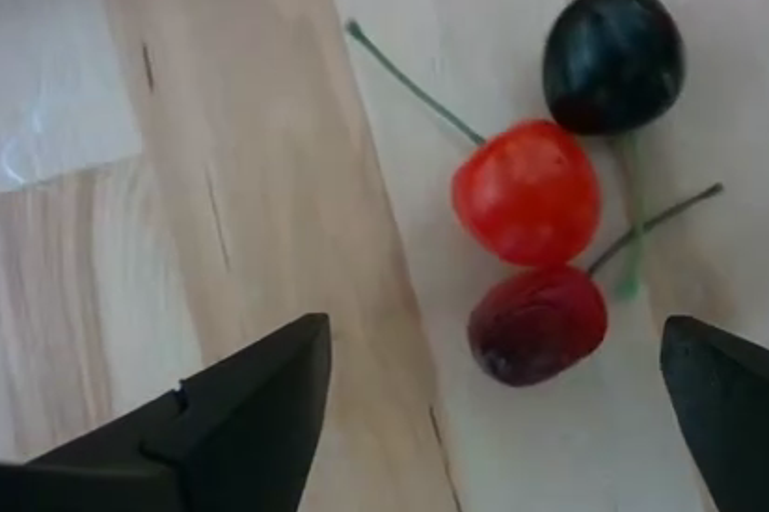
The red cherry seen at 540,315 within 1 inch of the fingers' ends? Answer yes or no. yes
